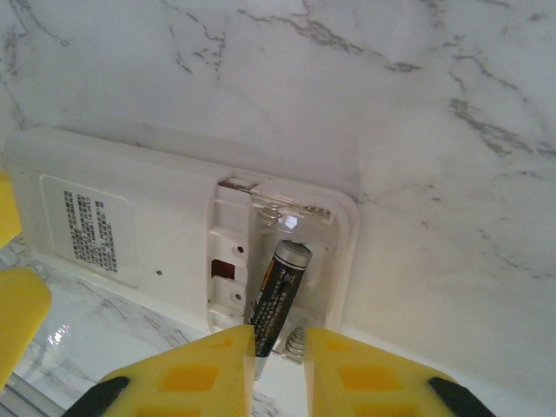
1. What three-part shift, in the hand's frame, reaches the battery?
0.1 cm to the left, then 1.5 cm up, then 0.3 cm forward
